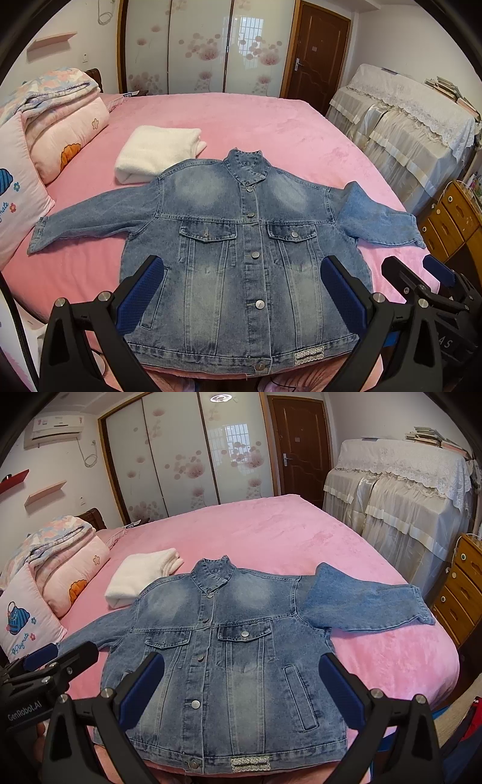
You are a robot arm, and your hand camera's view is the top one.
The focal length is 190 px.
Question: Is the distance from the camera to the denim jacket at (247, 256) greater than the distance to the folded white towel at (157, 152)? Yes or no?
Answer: No.

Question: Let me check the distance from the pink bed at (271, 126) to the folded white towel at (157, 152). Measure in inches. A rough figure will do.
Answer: 24 in or so.

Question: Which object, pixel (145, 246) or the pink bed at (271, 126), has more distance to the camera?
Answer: The pink bed at (271, 126).

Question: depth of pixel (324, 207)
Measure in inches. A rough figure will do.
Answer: It's 20 in away.

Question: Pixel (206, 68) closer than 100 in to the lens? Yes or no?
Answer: Yes.

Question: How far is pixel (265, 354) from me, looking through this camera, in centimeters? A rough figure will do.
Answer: It's 23 cm away.

